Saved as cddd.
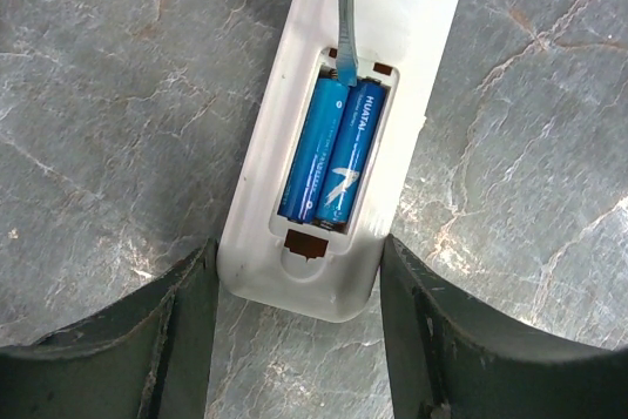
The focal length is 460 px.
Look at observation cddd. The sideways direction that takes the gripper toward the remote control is right.
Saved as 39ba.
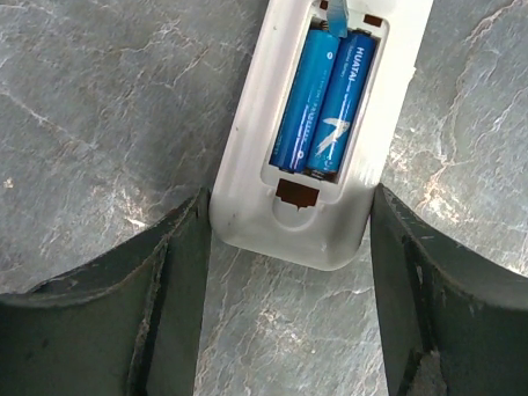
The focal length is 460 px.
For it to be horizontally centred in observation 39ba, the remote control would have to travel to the left.
